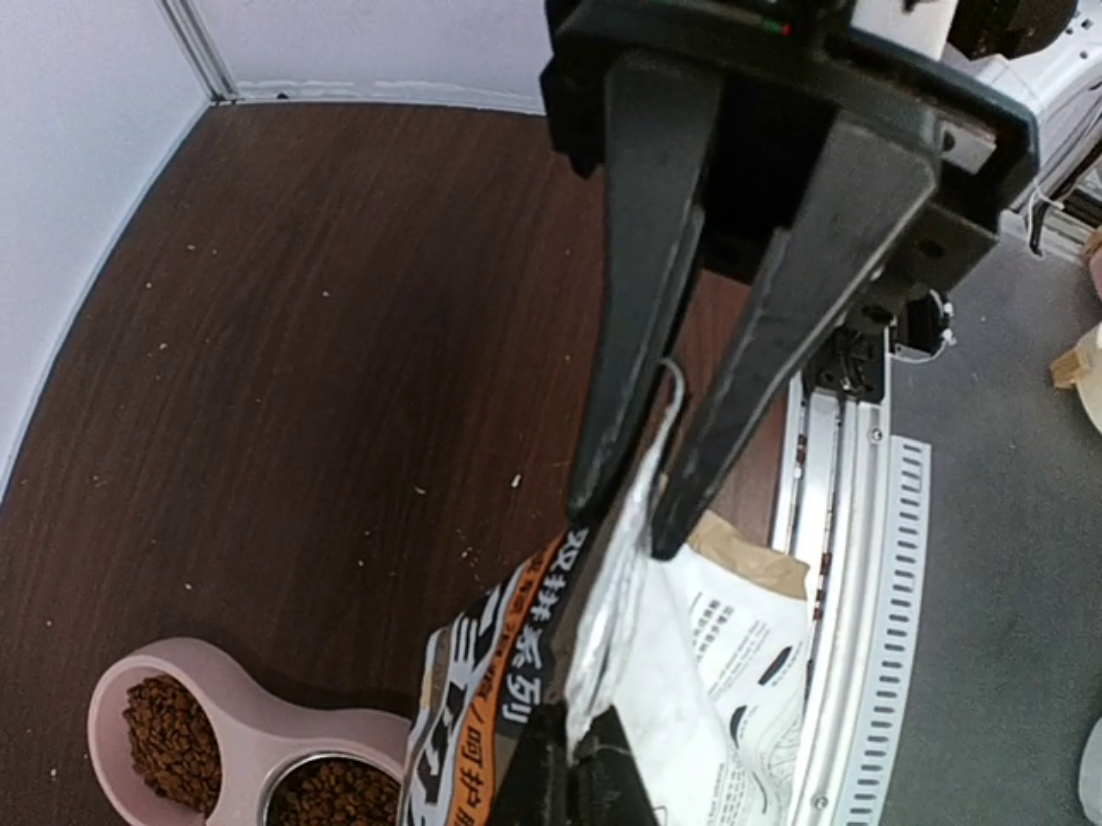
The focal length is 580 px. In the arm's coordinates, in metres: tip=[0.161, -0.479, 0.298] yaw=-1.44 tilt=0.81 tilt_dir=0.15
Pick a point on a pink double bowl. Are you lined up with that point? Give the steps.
Pink double bowl: pixel (269, 735)
Going straight down, the gripper lands at: (580, 674)
Gap right in the picture ≈ -0.192 m
Gap up in the picture ≈ -0.052 m
Picture right, in the arm's axes = (cos(yaw), sin(yaw)) = (cos(-1.44), sin(-1.44)) = (0.130, -0.991)
Picture up, in the arm's axes = (-sin(yaw), cos(yaw)) = (0.991, 0.130)
Move = gap right · picture right + gap up · picture up = -0.192 · (0.130, -0.991) + (-0.052) · (0.991, 0.130) = (-0.076, 0.184) m
Goal = tip + move = (0.161, -0.479) + (-0.076, 0.184) = (0.085, -0.295) m
Distance to move = √((-0.076)² + 0.184²) = 0.199 m
Lined up (within 0.02 m)? 0.199 ≥ 0.02, so no
